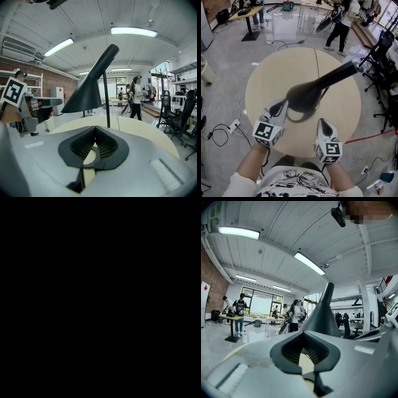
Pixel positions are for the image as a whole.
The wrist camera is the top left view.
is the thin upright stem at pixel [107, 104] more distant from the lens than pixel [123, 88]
No

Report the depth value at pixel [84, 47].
Roughly 1.61 metres.

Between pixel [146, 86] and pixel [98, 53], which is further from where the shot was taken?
Pixel [146, 86] is more distant.

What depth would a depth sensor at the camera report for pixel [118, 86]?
The depth is 4.48 metres.

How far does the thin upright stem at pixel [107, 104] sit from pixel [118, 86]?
About 4.65 metres apart.

